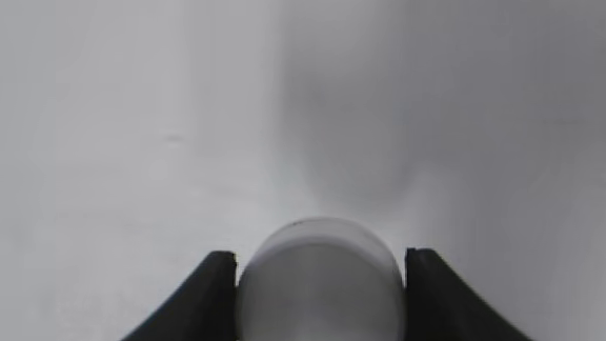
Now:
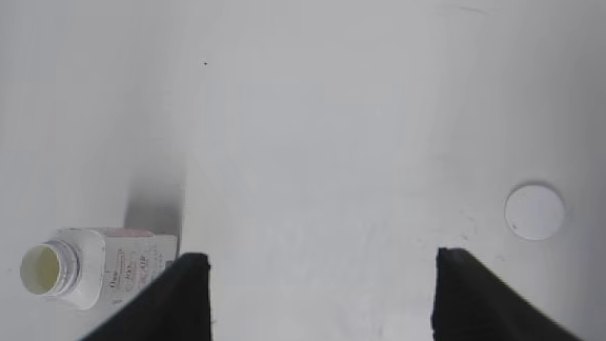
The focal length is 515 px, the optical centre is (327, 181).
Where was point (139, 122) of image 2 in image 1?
out of view
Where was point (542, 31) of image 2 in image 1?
out of view
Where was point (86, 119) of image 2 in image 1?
out of view
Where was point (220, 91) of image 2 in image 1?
out of view
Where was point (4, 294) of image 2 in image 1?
out of view
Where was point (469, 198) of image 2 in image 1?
[228, 181]
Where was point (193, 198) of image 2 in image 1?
out of view
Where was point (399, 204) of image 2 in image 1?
[79, 198]
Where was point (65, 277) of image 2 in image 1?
out of view
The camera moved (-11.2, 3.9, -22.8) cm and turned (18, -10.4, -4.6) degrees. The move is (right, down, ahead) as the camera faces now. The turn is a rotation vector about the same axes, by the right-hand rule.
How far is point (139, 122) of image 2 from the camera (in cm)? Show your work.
Match in image 1: out of view, so can't triangulate
Depth ≈ 49.9 cm
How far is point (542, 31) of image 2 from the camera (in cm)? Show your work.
Match in image 1: out of view, so can't triangulate
Depth ≈ 38.6 cm
